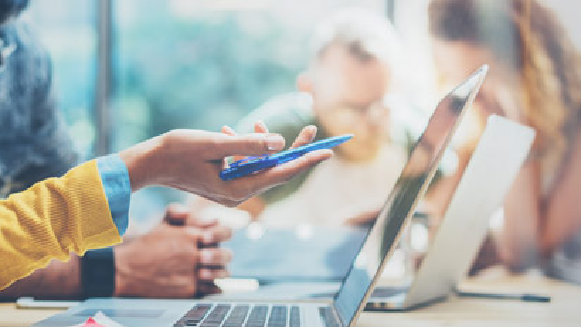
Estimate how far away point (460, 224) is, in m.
0.899
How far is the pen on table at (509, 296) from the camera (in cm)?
101.5
